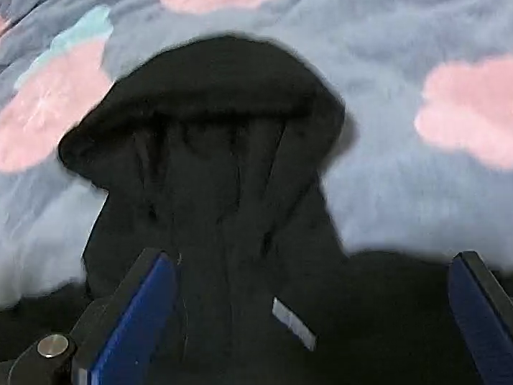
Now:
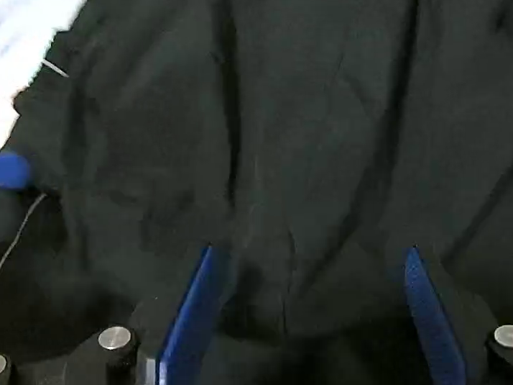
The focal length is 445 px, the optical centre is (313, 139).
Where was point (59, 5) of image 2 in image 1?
out of view
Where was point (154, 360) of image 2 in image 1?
on the gripper
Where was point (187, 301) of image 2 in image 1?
on the gripper
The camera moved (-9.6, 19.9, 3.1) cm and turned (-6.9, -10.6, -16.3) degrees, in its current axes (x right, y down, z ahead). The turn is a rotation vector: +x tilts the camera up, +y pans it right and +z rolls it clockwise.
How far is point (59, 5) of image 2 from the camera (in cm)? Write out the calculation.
In image 1: out of view, so can't triangulate
Estimated depth ≈ 38.0 cm
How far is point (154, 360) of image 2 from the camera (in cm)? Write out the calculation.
In image 1: it moves with the camera, so can't triangulate
Estimated depth ≈ 7.0 cm
